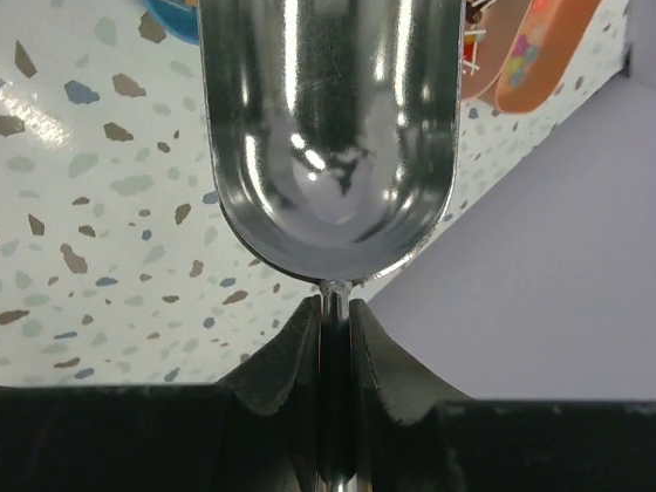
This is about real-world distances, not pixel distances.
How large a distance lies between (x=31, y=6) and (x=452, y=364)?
20.98 inches

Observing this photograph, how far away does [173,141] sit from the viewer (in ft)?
1.053

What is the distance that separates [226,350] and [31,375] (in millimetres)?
182

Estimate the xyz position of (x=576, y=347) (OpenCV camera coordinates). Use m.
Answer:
(0.291, 0.118, 0.528)

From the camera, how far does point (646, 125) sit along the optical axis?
60.8 centimetres

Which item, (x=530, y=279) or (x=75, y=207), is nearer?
(x=75, y=207)

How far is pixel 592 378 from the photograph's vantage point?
0.507 meters

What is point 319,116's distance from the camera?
109 mm

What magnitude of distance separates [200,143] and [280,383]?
28.6 cm

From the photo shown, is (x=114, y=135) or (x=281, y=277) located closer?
(x=114, y=135)

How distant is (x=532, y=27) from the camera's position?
440mm

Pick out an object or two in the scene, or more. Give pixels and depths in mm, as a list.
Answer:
- empty scoop (330, 111): 109 mm

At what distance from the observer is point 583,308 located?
1.777ft

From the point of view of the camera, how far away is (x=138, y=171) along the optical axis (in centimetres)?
32.0

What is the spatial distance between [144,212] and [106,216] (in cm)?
2.6

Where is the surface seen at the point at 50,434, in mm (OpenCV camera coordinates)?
(-20, 13, 33)

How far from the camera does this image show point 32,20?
0.237 m

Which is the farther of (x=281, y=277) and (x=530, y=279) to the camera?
(x=530, y=279)
